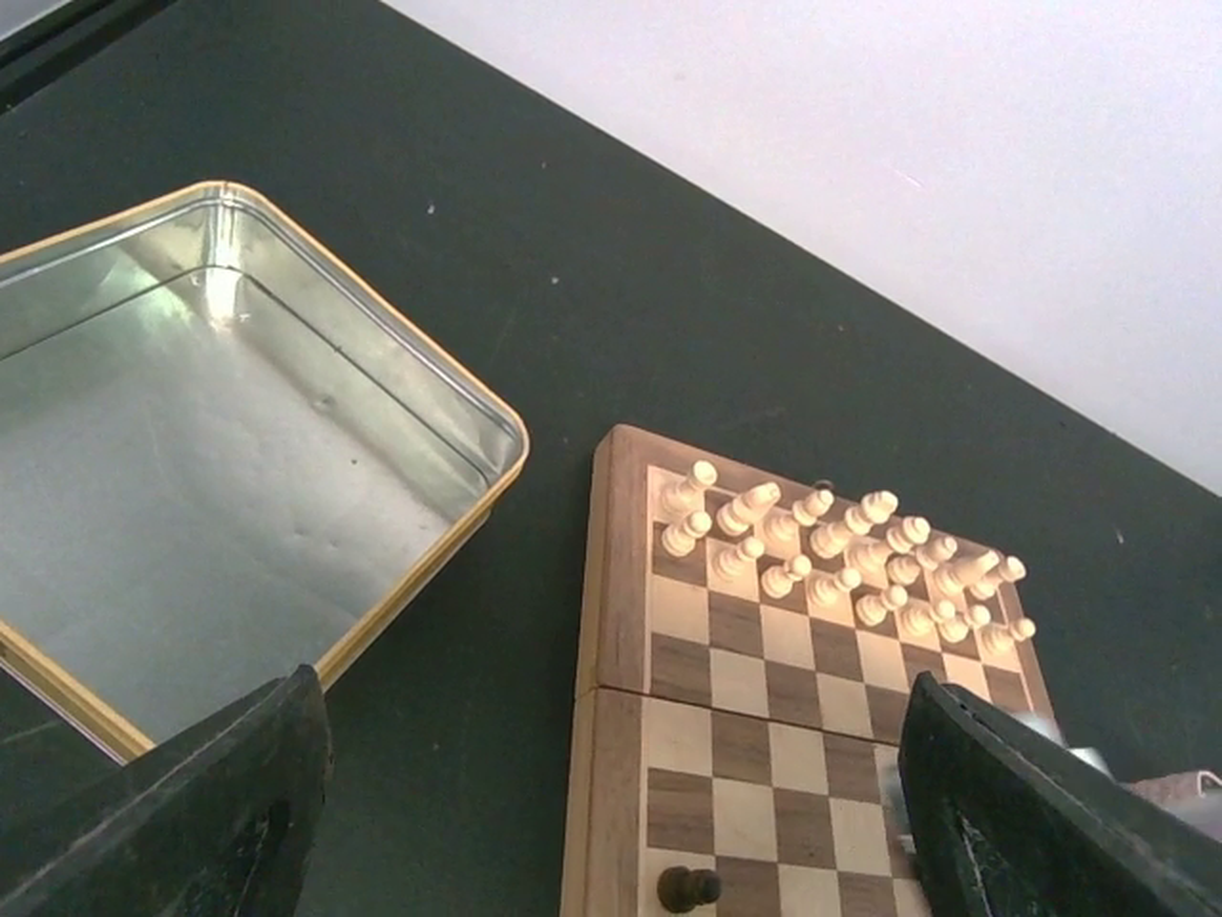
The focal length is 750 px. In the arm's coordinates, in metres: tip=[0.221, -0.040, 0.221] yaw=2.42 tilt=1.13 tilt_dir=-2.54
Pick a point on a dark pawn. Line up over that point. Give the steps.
Dark pawn: at (684, 889)
Where the gripper would land: (326, 889)
Error right in the image ≈ 0.118 m
Error up in the image ≈ 0.004 m
Image right, in the arm's axes = (cos(yaw), sin(yaw)) = (cos(2.42), sin(2.42)) = (-0.751, 0.661)
Image up, in the arm's axes = (-sin(yaw), cos(yaw)) = (-0.661, -0.751)
Move = error right × image right + error up × image up = 0.118 × (-0.751, 0.661) + 0.004 × (-0.661, -0.751) = (-0.091, 0.075) m
New position = tip + move = (0.221, -0.040) + (-0.091, 0.075) = (0.130, 0.035) m
Distance to move = √((-0.091)² + 0.075²) = 0.118 m
Already lined up (within 0.02 m)? 0.118 ≥ 0.02, so no
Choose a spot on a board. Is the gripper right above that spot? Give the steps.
Board: at (690, 650)
Where the gripper would land: (326, 889)
Error right in the image ≈ 0.133 m
Error up in the image ≈ 0.101 m
Image right, in the arm's axes = (cos(yaw), sin(yaw)) = (cos(2.42), sin(2.42)) = (-0.751, 0.661)
Image up, in the arm's axes = (-sin(yaw), cos(yaw)) = (-0.661, -0.751)
Move = error right × image right + error up × image up = 0.133 × (-0.751, 0.661) + 0.101 × (-0.661, -0.751) = (-0.167, 0.012) m
New position = tip + move = (0.221, -0.040) + (-0.167, 0.012) = (0.054, -0.028) m
Distance to move = √((-0.167)² + 0.012²) = 0.167 m
Lined up (within 0.02 m)? 0.167 ≥ 0.02, so no
